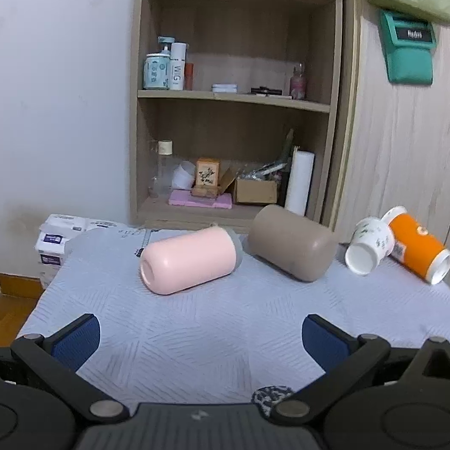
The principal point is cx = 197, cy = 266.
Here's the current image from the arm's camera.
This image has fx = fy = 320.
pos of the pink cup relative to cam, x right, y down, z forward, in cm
(-2.1, 2.1, 34.3)

